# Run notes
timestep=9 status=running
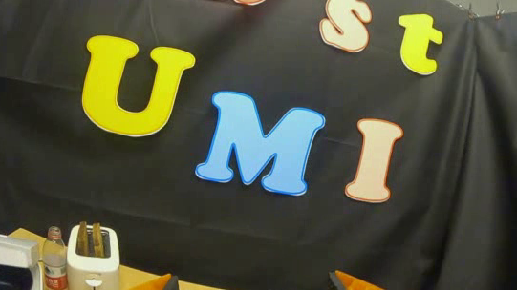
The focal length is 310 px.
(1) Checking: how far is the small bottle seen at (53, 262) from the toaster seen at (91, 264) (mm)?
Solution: approx. 96 mm
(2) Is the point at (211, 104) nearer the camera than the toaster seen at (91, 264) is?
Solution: no
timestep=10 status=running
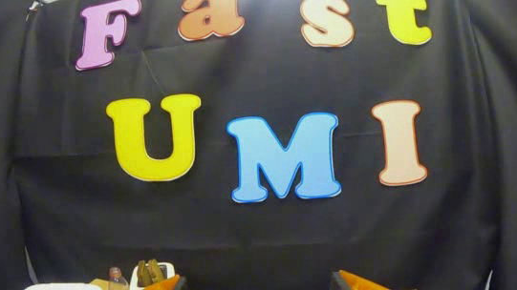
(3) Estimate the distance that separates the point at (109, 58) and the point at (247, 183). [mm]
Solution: approx. 680 mm
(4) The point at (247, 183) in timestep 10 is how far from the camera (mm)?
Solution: approx. 953 mm
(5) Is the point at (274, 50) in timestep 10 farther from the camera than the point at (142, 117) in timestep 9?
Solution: yes
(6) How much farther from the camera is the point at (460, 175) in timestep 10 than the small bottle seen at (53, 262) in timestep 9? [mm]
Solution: 334 mm
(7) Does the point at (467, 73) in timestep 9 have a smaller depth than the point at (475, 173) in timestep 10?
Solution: no
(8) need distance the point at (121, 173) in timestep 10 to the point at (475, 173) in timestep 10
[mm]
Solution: approx. 1168 mm
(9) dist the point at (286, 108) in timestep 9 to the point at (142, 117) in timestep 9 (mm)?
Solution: approx. 420 mm
